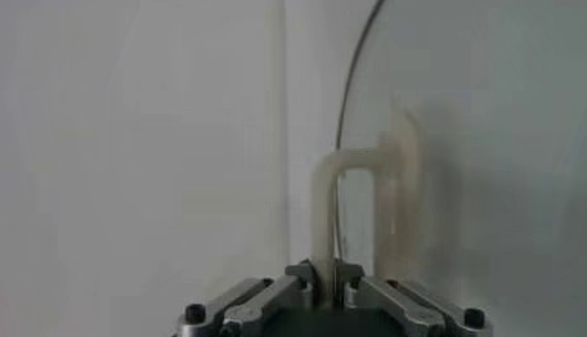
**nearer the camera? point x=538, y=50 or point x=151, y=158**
point x=538, y=50

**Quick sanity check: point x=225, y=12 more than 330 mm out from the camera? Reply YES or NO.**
YES

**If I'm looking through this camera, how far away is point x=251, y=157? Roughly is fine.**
519 mm

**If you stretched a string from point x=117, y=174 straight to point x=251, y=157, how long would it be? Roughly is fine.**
155 mm

